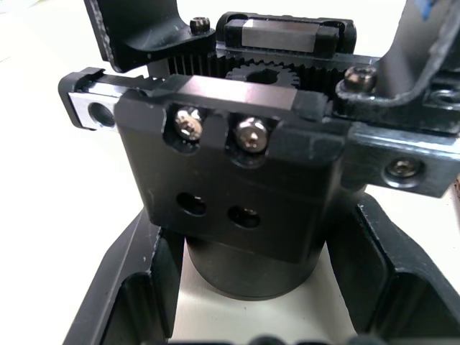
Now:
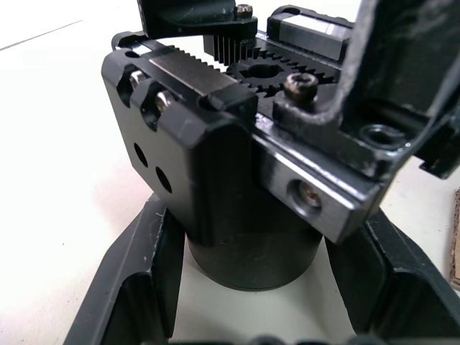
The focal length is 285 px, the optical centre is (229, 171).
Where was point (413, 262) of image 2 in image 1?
on the gripper
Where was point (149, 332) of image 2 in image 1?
on the gripper
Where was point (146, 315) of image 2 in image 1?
on the gripper
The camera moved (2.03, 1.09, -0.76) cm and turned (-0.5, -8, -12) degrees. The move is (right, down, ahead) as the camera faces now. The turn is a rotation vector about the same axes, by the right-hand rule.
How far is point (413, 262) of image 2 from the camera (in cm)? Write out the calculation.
Match in image 1: it moves with the camera, so can't triangulate
Depth ~ 5.9 cm
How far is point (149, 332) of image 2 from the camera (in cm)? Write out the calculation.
Match in image 1: it moves with the camera, so can't triangulate
Depth ~ 6.5 cm
